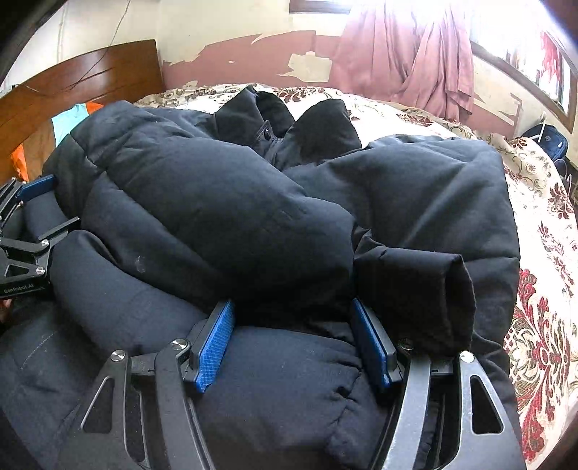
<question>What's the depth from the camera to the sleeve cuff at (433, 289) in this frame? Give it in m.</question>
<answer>0.071 m</answer>
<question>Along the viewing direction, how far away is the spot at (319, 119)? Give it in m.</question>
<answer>0.246 m</answer>
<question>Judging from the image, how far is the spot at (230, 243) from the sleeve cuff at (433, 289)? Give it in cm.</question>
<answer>9.2 cm</answer>
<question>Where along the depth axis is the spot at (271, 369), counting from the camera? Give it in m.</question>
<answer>0.081 m</answer>
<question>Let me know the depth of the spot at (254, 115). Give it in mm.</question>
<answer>265 mm</answer>
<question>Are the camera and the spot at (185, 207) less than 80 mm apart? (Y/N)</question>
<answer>N</answer>
